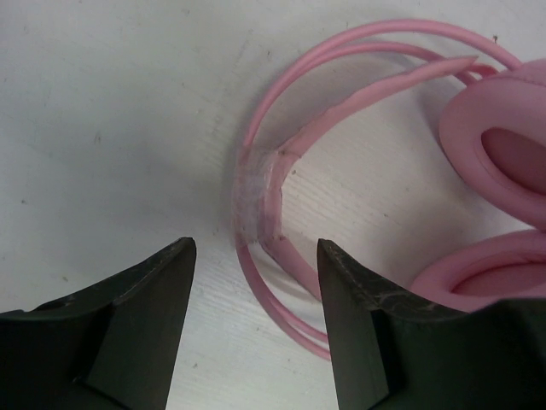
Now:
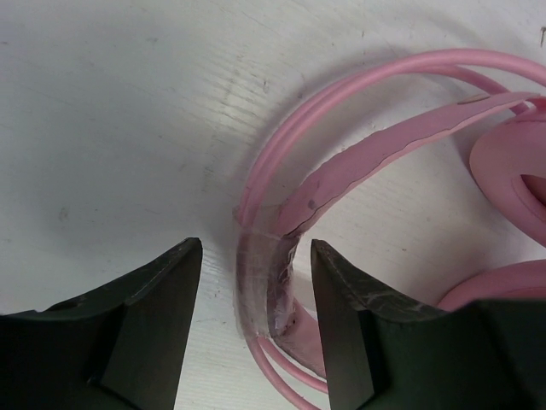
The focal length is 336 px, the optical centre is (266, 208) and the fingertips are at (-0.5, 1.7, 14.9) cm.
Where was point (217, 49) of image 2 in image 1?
[234, 23]
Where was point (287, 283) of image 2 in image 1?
[277, 202]
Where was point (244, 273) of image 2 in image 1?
[240, 184]
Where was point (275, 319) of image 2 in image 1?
[263, 229]
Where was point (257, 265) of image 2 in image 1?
[252, 176]
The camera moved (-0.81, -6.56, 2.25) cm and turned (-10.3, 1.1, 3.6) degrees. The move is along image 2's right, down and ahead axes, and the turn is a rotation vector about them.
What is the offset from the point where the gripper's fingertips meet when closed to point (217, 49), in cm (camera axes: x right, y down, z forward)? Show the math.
Same point in image 1: (234, 23)
Lens distortion: small
With the camera's turn undone = (234, 23) rotated by (10.3, -1.1, -3.6) degrees = (208, -63)
Shift in y = -63 - 49 = -112 px
Pixels from centre = -63 - 208 = -271 px
Depth = (focal length × move down - pixels from centre × move ahead) / shift = (336 × (-6.56) - (-271) × 2.25) / (-112) = (-2204.16 - (-609.75)) / (-112) = -1594.41 / (-112) = 14.2 cm
Right of the camera = (x - centre x) × depth / focal length = (217 - 266) × 14.2 / 336 = -2.1 cm
Down from the camera = (y - centre y) × depth / focal length = (49 - 208) × 14.2 / 336 = -6.7 cm
From the fingertips = (right, down, depth) - fingertips = (-2.1, -6.7, 14.2) - (-0.5, 1.7, 14.9) = (-1.6, -8.4, -0.7) cm
Between the fingers? no
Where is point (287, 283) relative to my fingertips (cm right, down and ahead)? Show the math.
Same point in image 1: (277, 202)
Lens distortion: small
With the camera's turn undone = (277, 202) rotated by (10.3, -1.1, -3.6) degrees = (268, 140)
Shift in y = 140 - 283 = -143 px
Pixels from centre = 140 - 208 = -68 px
Depth = (focal length × move down - pixels from centre × move ahead) / shift = (336 × (-6.56) - (-68) × 2.25) / (-143) = (-2204.16 - (-153)) / (-143) = -2051.16 / (-143) = 14.3 cm
Right of the camera = (x - centre x) × depth / focal length = (287 - 266) × 14.3 / 336 = 0.9 cm
Down from the camera = (y - centre y) × depth / focal length = (283 - 208) × 14.3 / 336 = 3.2 cm
From the fingertips = (right, down, depth) - fingertips = (0.9, 3.2, 14.3) - (-0.5, 1.7, 14.9) = (1.4, 1.5, -0.6) cm
Between the fingers? yes
